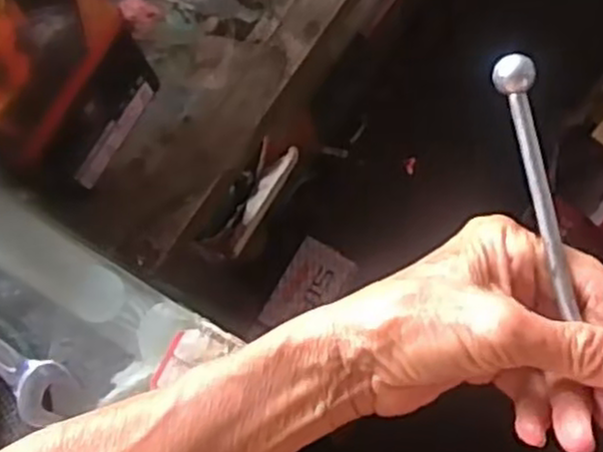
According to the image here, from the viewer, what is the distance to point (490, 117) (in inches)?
50.13

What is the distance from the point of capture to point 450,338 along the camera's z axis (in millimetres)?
285

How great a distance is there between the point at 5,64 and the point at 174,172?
12.9cm

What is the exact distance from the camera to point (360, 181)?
3.944 feet

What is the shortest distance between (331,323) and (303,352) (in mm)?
16

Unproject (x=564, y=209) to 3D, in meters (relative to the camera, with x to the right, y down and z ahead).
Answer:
(0.352, -0.021, 1.046)

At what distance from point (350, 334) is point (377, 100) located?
36.18 inches

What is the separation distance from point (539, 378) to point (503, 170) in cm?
103.3

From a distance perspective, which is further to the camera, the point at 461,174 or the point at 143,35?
the point at 461,174

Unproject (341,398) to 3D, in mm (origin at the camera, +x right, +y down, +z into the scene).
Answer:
(16, 71, 307)

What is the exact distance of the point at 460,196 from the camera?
1.28 metres

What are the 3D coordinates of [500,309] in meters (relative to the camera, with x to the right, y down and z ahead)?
(0.074, 0.032, 0.287)

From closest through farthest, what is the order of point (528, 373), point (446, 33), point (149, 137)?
point (528, 373), point (149, 137), point (446, 33)

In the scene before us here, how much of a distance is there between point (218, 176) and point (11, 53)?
0.489 ft

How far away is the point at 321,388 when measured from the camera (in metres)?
0.30

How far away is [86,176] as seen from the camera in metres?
0.45

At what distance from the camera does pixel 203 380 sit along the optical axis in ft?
0.99

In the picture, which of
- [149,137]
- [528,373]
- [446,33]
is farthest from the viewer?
[446,33]

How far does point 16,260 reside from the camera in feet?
1.17

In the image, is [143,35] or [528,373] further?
[143,35]

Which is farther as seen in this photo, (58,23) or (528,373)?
(58,23)

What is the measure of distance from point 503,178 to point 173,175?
950 mm

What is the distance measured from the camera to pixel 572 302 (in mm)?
308
